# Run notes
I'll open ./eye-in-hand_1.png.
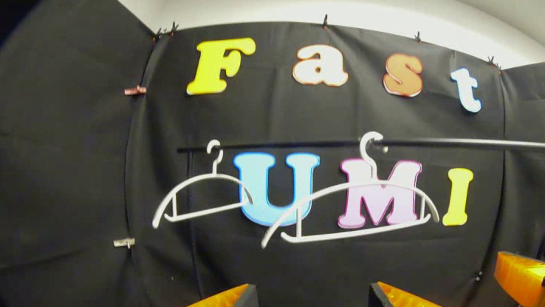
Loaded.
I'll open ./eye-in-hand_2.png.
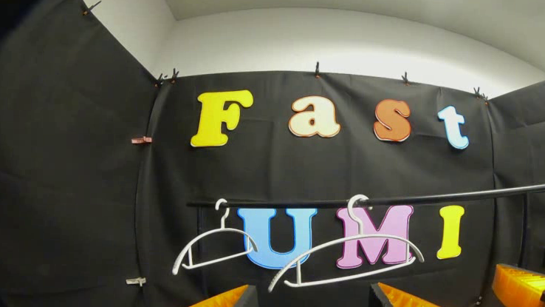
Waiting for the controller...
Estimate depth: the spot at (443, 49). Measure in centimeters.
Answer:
160.8
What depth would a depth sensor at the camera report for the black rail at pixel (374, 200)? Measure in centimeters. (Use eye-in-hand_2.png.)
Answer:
42.1
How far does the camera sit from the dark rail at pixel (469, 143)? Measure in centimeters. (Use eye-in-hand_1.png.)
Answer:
28.7
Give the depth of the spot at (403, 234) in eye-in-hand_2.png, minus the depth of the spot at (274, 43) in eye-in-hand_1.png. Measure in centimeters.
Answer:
-17.1
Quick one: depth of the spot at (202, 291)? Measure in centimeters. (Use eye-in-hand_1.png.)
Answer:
86.9
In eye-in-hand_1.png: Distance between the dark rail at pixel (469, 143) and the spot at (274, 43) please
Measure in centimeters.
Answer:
95.9
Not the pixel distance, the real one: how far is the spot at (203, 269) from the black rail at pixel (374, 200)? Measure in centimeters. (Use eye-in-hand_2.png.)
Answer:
84.2
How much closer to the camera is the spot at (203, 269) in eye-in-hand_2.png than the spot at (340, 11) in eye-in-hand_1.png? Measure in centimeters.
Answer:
14.2
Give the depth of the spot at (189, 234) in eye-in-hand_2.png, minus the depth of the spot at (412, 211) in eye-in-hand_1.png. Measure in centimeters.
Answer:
15.1
